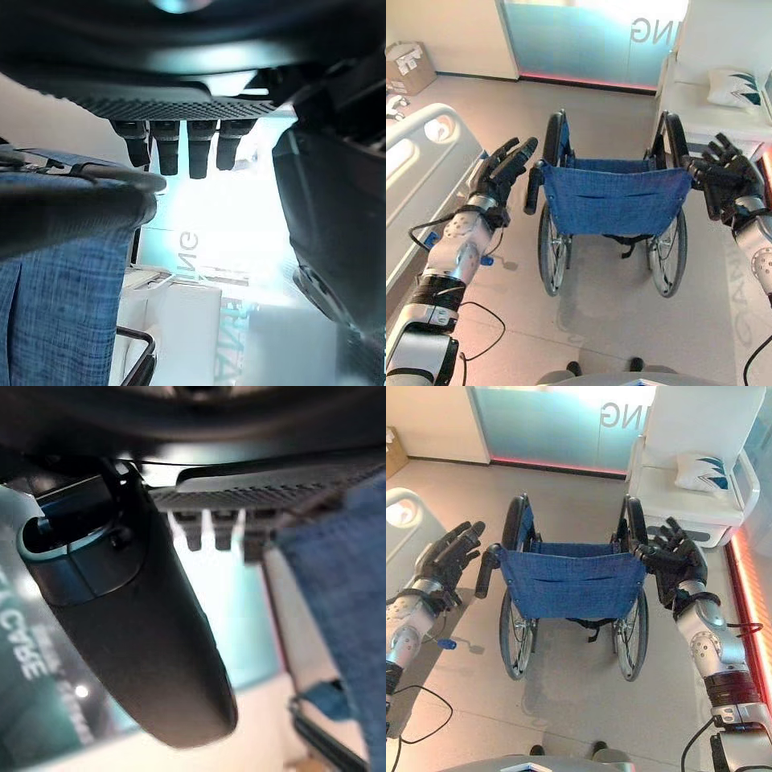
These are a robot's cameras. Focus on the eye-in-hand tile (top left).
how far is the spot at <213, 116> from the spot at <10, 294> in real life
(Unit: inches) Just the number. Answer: 10.4
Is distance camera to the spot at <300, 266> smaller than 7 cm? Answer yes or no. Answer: no
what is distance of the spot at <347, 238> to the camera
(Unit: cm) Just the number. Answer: 6.2
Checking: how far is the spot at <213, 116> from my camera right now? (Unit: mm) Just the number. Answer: 82
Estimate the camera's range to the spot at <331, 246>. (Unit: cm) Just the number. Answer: 6.7
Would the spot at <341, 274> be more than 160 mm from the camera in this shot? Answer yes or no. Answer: no
